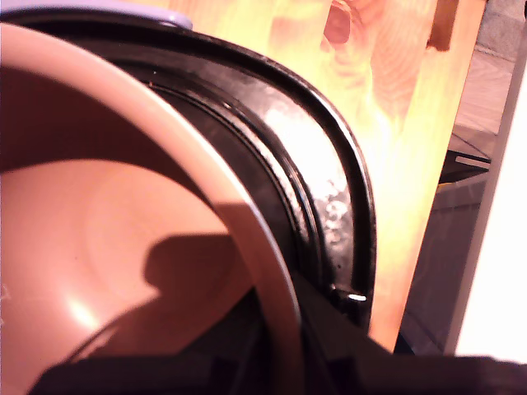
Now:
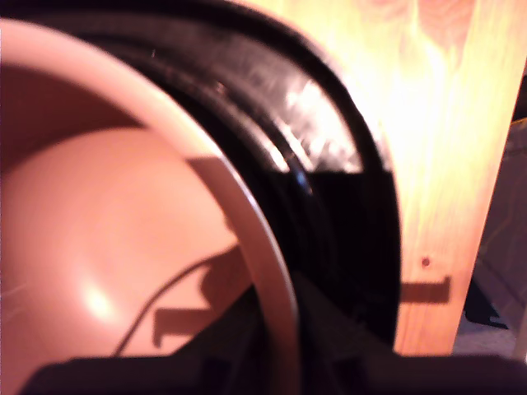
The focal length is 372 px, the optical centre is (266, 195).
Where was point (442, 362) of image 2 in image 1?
on the gripper
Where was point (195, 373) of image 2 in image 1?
on the gripper
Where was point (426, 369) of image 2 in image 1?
on the gripper
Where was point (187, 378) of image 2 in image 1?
on the gripper
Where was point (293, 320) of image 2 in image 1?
on the gripper
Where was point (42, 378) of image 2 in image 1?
on the gripper
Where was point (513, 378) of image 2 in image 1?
on the gripper
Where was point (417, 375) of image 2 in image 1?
on the gripper
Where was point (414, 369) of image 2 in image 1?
on the gripper
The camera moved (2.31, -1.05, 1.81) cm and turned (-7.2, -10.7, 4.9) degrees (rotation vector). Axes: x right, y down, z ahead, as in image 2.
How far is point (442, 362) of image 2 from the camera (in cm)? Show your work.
Same point in image 1: it moves with the camera, so can't triangulate
Depth ≈ 5.6 cm
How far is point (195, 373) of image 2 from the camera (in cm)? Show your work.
Same point in image 1: it moves with the camera, so can't triangulate
Depth ≈ 5.6 cm
